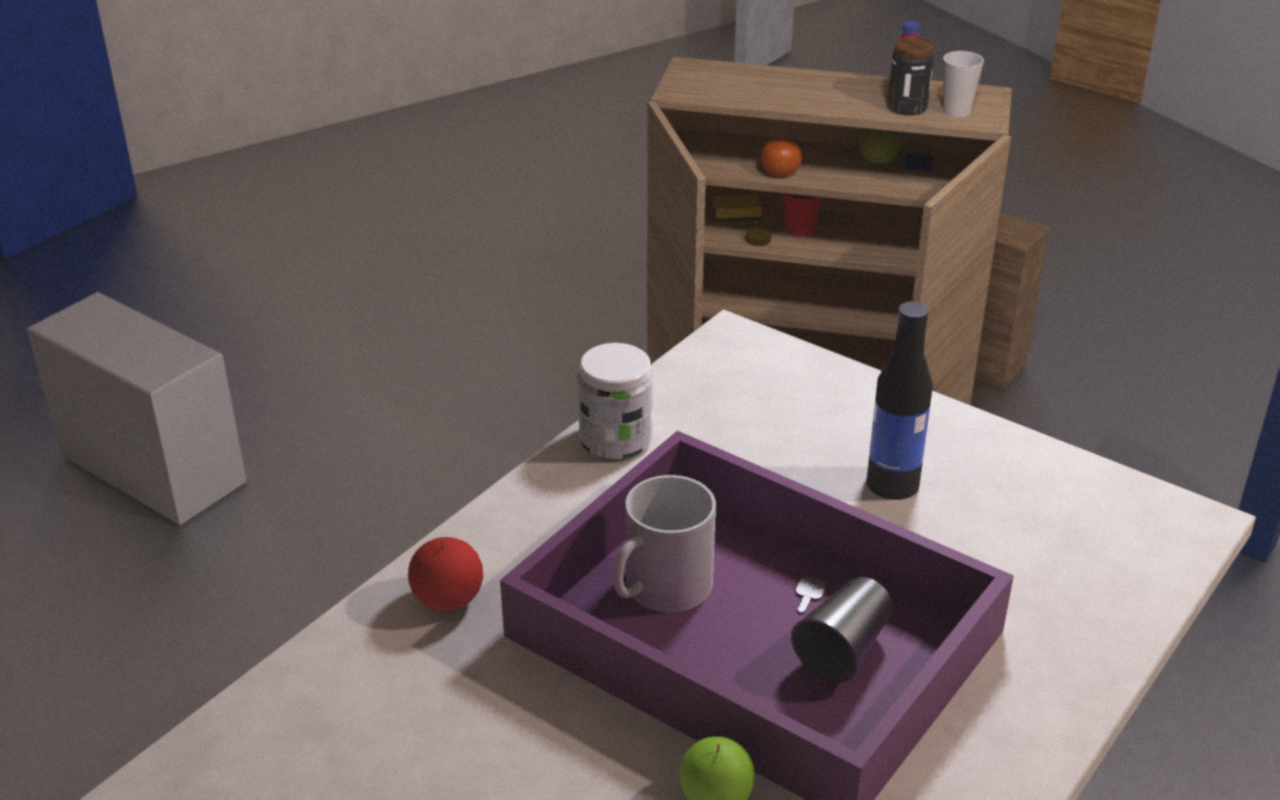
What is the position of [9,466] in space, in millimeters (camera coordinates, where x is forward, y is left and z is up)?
(3225, 1304, -138)

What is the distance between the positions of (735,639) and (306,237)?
270.6cm

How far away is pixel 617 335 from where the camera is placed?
11.894 feet

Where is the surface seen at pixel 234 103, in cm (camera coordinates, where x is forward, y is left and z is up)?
(433.4, 112.7, 82.4)

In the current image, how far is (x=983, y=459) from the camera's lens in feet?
5.87

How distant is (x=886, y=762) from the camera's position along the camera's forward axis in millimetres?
1378

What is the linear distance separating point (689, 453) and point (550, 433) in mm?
1641

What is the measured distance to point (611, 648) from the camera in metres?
1.46

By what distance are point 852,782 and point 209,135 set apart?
3.47 metres

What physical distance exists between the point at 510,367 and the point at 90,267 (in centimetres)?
115.9

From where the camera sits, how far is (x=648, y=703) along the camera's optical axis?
4.796ft

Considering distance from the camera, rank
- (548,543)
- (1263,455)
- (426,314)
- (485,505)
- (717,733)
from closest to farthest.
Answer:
1. (717,733)
2. (548,543)
3. (485,505)
4. (1263,455)
5. (426,314)

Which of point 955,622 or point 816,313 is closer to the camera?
point 955,622

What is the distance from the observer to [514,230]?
4.03 meters

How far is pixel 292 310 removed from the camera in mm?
3713

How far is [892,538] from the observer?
1.57 meters

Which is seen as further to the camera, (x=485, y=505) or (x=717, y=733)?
(x=485, y=505)
